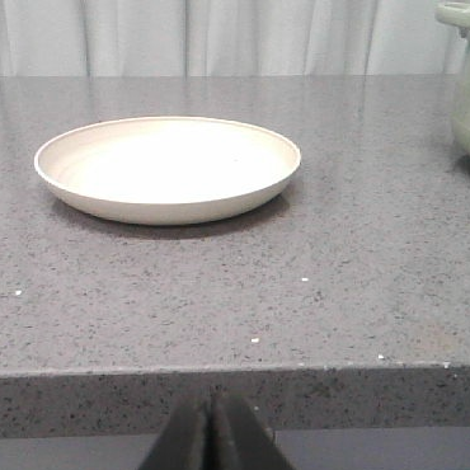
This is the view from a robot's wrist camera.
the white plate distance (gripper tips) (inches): 16
